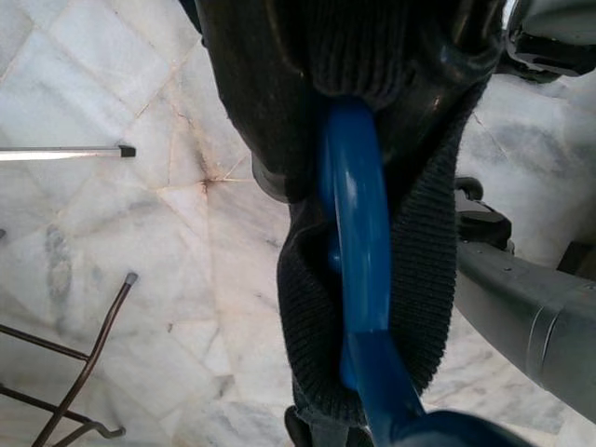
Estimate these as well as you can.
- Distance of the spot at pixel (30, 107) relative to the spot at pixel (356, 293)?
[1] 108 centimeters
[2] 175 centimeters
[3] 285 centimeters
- [1] 108 centimeters
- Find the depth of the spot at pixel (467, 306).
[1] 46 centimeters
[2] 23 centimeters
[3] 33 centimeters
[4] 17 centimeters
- [3] 33 centimeters
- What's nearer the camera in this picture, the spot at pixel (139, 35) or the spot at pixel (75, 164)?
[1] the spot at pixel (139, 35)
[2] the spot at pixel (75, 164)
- [1] the spot at pixel (139, 35)
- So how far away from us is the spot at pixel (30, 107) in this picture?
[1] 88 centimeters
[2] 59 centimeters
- [1] 88 centimeters
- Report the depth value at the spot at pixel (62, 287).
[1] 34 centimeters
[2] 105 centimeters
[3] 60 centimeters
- [2] 105 centimeters
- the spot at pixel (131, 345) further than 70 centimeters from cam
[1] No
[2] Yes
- [2] Yes
